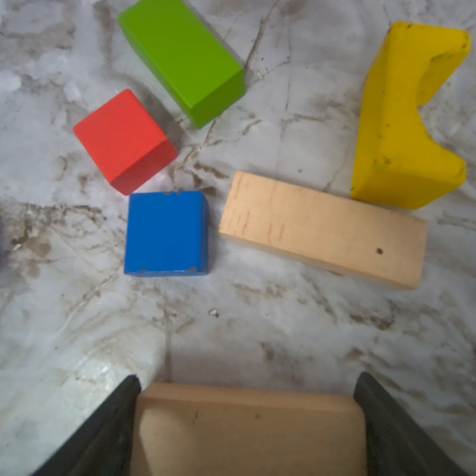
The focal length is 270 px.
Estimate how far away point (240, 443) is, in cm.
8.4
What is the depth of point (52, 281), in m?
0.114
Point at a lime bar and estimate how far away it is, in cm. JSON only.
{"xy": [181, 50], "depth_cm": 11.8}
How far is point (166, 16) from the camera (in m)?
0.122
